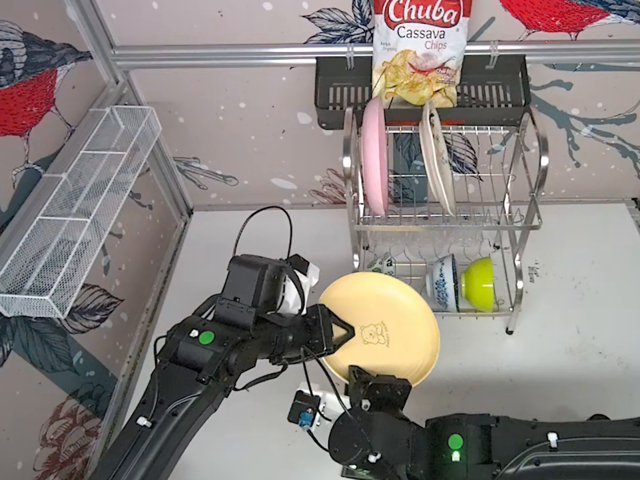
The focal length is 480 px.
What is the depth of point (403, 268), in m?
1.045
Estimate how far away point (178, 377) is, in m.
0.479
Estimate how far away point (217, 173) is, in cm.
120.6
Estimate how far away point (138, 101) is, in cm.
102.3
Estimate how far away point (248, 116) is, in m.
1.087
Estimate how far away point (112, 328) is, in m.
0.972
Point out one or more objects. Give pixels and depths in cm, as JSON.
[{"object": "white floral plate", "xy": [433, 132], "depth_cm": 86.3}, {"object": "pink plate", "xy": [373, 138], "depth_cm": 71.3}, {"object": "red cassava chips bag", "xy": [419, 22], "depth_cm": 84.1}, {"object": "lime green bowl", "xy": [478, 283], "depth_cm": 94.1}, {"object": "white wire mesh shelf", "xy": [67, 217], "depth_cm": 78.4}, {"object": "blue white floral bowl", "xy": [446, 286], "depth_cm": 91.2}]
